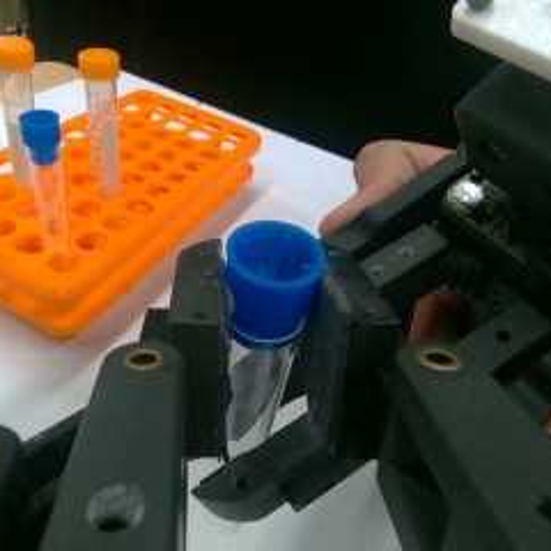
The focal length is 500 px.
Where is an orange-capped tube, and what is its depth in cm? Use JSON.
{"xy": [99, 63], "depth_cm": 25.2}
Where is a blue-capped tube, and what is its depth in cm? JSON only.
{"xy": [274, 253], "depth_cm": 10.2}
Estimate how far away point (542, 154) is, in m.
0.097
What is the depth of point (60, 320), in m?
0.260
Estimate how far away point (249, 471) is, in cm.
11.1
